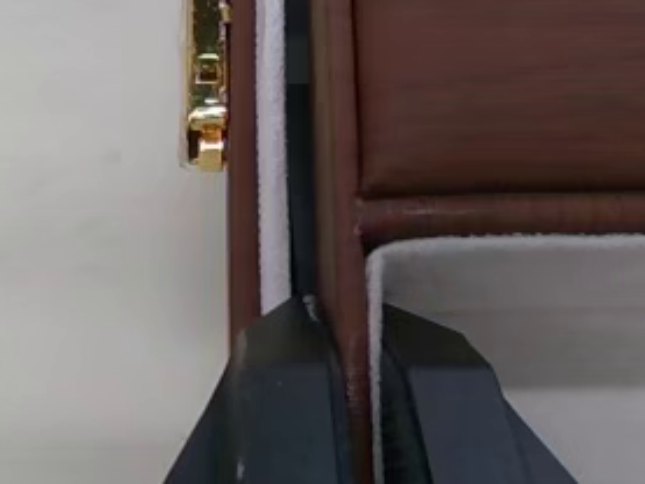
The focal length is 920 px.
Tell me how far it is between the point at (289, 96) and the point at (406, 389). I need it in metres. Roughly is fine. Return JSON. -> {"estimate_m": 0.05}
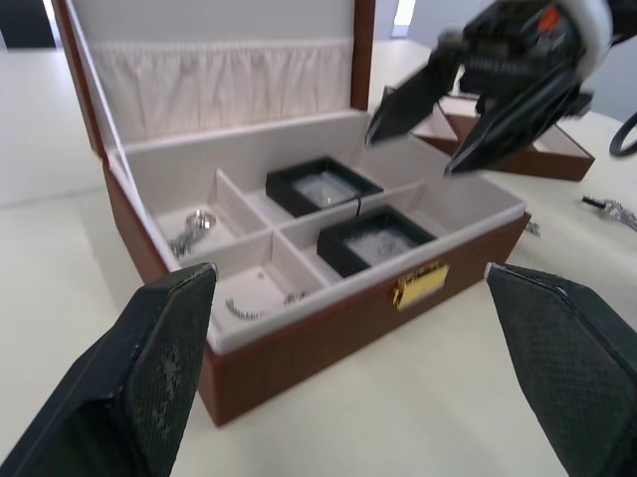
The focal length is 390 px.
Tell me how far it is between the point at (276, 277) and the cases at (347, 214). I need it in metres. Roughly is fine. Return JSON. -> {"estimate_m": 0.07}
